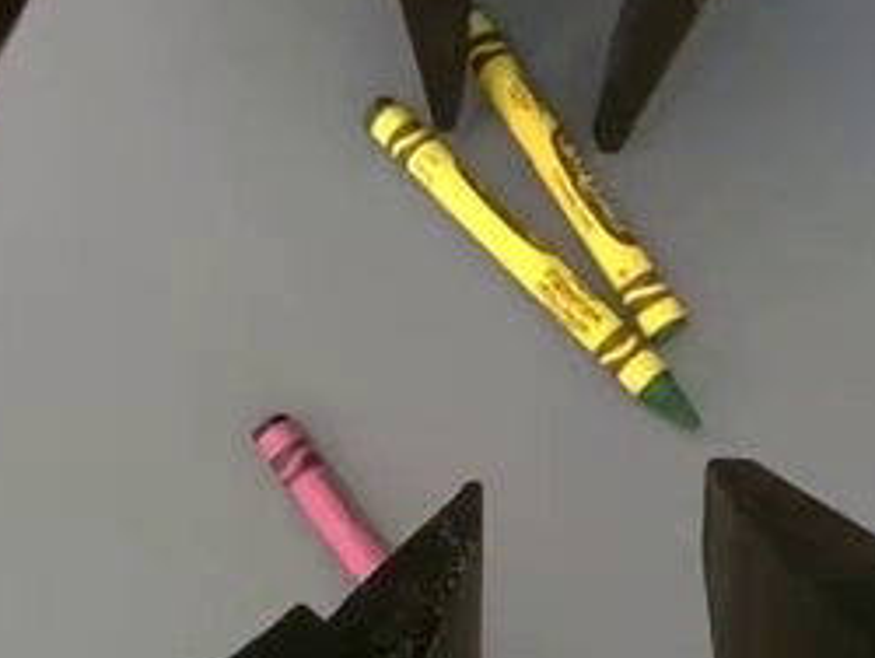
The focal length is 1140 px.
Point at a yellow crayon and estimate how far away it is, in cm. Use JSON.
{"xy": [400, 131], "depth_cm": 23.1}
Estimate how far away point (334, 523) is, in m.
0.21
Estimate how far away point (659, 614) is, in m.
0.21
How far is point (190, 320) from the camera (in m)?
0.23
